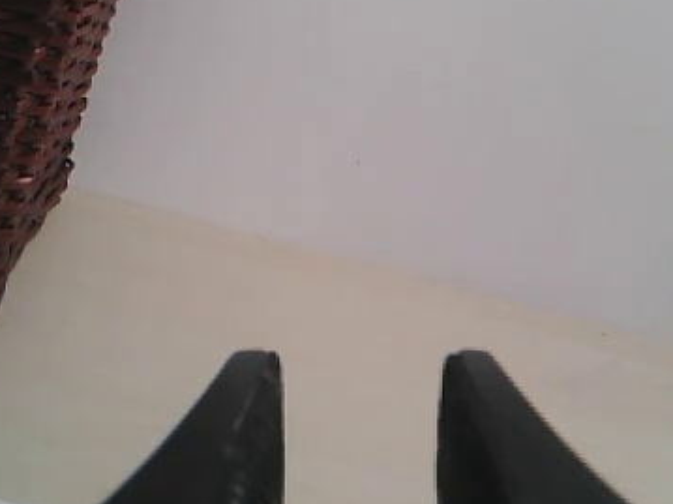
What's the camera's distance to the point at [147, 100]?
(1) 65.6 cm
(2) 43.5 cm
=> 1
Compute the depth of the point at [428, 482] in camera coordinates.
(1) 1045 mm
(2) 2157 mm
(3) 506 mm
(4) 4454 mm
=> 3
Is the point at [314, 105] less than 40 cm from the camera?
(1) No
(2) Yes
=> 1
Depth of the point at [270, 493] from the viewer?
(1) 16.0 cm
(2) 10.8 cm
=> 2
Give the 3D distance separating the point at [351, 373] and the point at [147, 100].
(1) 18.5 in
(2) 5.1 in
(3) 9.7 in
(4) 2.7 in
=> 3
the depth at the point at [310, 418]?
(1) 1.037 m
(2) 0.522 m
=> 2
